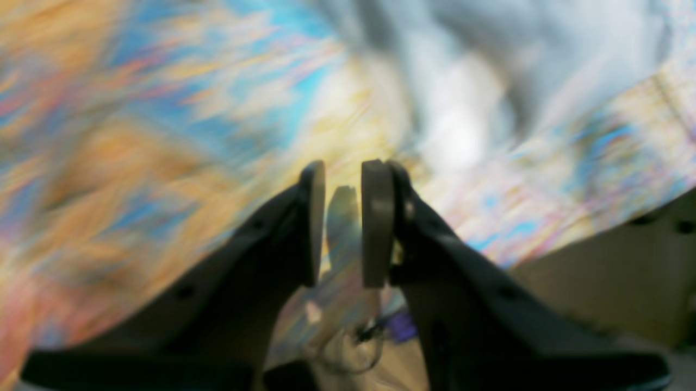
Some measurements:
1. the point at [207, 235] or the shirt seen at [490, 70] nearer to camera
The point at [207, 235]
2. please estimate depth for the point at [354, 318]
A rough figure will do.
~16 cm
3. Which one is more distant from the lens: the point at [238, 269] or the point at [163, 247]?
The point at [163, 247]
